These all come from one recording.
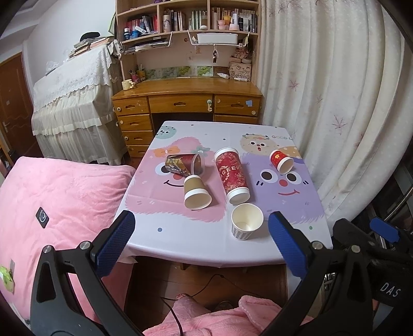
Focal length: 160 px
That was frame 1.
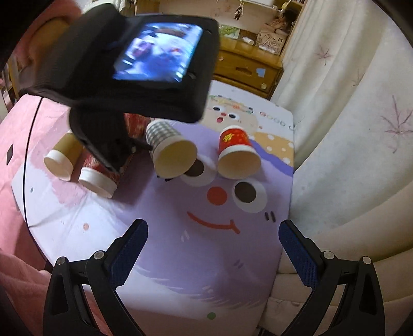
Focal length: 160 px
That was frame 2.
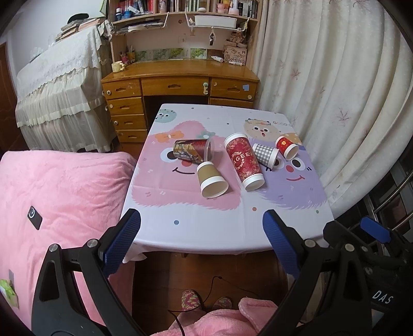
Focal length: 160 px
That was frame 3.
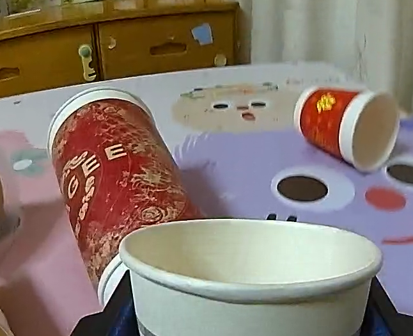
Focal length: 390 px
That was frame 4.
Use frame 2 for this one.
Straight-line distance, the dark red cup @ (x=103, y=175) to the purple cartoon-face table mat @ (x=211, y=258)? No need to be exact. Around 19 centimeters.
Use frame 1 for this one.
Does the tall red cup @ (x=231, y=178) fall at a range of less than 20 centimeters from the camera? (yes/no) No.
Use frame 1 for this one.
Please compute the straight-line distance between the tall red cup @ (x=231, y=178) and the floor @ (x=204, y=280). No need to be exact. Around 82 centimeters.
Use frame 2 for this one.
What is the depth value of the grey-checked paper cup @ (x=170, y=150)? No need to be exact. Around 20 centimeters.
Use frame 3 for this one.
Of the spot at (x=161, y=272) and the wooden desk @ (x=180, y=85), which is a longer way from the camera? The wooden desk @ (x=180, y=85).
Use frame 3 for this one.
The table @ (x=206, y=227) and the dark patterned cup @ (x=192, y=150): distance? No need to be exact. Around 23 centimeters.
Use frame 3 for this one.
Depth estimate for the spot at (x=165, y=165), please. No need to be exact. Around 52 centimeters.
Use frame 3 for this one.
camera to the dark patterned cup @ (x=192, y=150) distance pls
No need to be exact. Around 47 centimeters.
